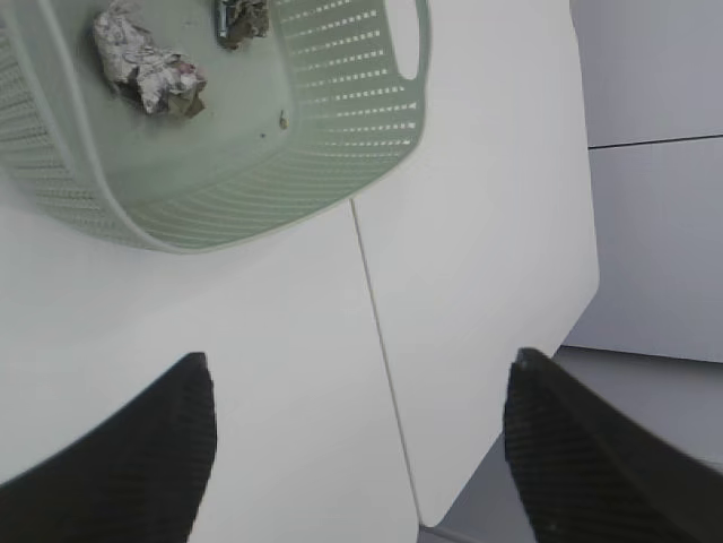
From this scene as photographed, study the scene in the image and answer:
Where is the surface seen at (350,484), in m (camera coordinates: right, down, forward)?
(-0.010, 0.173, 0.411)

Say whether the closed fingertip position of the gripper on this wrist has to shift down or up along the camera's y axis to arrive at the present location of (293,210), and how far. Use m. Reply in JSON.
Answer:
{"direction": "up", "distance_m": 0.043}

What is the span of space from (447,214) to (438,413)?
7.34 inches

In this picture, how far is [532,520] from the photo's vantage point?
10.8 centimetres

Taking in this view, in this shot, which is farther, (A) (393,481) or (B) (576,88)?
(B) (576,88)

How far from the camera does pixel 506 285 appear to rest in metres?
0.634

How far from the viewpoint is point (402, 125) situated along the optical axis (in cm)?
31.3

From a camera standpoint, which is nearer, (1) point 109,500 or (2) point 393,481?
(1) point 109,500

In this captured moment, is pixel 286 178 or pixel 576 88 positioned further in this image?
pixel 576 88

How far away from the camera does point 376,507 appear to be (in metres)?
0.436

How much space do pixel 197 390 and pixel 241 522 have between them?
26.4 centimetres

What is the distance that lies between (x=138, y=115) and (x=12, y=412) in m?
0.143

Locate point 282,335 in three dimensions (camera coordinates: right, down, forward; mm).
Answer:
(-52, 56, 358)

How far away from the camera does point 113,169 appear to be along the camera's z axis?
0.262 metres

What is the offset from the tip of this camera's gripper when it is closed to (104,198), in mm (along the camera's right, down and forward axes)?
(-80, -41, 54)

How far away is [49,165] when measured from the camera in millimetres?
185

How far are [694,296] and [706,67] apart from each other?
0.354 meters

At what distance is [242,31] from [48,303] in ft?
0.565

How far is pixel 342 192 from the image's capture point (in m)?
0.267

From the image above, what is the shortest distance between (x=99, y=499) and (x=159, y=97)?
0.225 meters

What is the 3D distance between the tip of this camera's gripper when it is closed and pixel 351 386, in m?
0.302

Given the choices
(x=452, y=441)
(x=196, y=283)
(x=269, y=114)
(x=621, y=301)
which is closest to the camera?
(x=196, y=283)

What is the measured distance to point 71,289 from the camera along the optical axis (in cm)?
25.1

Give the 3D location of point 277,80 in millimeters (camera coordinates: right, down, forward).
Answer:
(-54, -105, 346)

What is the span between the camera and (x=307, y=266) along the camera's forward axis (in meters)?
0.377

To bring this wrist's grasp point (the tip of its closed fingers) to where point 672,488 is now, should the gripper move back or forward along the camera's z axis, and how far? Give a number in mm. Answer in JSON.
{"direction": "back", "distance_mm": 52}

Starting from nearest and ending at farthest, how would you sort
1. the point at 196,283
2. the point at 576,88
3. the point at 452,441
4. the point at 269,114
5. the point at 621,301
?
1. the point at 196,283
2. the point at 269,114
3. the point at 452,441
4. the point at 576,88
5. the point at 621,301
